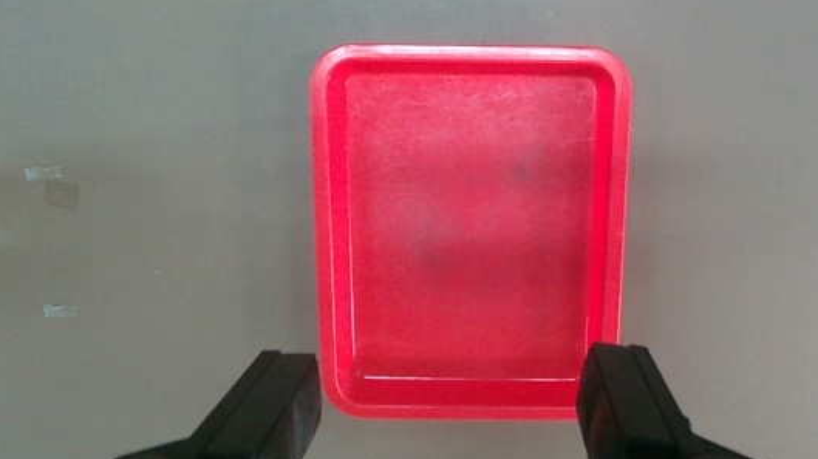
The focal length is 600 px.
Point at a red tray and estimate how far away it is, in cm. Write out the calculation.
Position in the image: (469, 161)
Edges: (470, 47), (470, 416)
Span in the image = 416 - 47 = 369 px
Real span ≈ 32.8 cm
Depth = focal length · real span / span in the image = 600 · 32.8 / 369 = 53.3 cm
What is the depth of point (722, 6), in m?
0.508
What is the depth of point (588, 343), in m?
0.555
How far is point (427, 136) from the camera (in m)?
0.525
